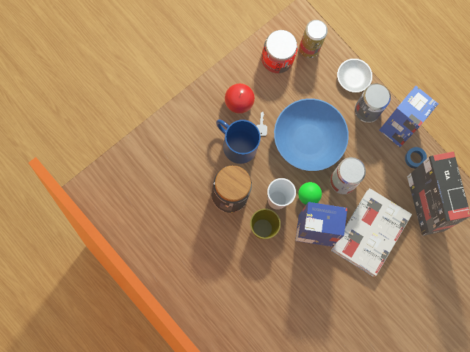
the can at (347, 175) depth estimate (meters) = 2.17
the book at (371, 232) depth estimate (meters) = 2.24
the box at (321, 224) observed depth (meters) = 2.09
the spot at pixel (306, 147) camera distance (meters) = 2.30
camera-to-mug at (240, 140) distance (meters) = 2.30
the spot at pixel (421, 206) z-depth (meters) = 2.24
